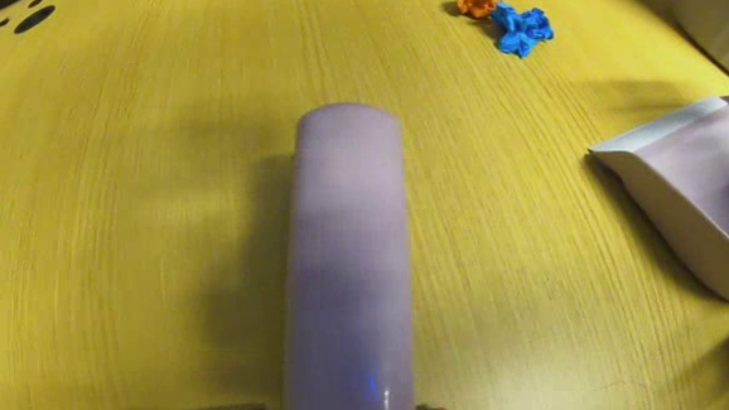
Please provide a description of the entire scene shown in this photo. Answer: A pale lilac, rounded, elongated object extends from the bottom edge towards the middle of a yellow wood-grain surface. Small crumpled-looking blue and orange items lie near the top, and a pale object with a raised edge, resembling a dustpan or an open tray, is partly visible at the right. Some dark oval marks appear in the upper left corner.
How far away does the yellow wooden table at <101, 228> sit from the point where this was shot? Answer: Approx. 0.172 m
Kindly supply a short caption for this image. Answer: Pale lilac object over a yellow wood-grain surface
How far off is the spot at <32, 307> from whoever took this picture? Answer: Approx. 0.149 m
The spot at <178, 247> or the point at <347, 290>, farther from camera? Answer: The spot at <178, 247>
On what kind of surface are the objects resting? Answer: The objects are resting on a yellow surface with a visible wood grain.
